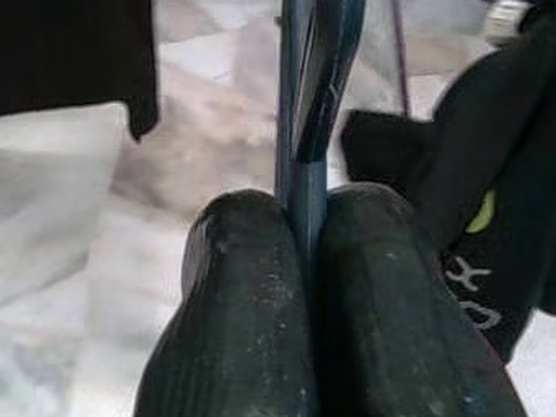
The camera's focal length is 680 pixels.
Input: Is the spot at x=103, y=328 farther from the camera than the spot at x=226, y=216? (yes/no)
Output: yes
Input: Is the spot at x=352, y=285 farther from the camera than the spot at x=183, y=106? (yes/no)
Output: no
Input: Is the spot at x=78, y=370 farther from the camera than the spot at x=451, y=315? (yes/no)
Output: yes
